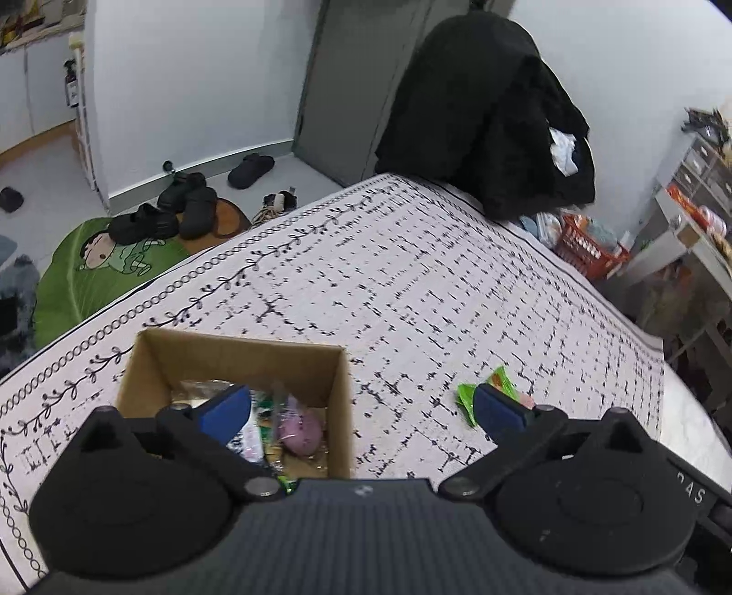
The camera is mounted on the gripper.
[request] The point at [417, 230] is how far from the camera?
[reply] 19.4 inches
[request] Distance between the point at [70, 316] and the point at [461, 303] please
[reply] 39.3 inches
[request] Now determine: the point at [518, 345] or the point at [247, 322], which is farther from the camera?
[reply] The point at [518, 345]
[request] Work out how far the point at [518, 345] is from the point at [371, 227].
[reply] 10.1 inches
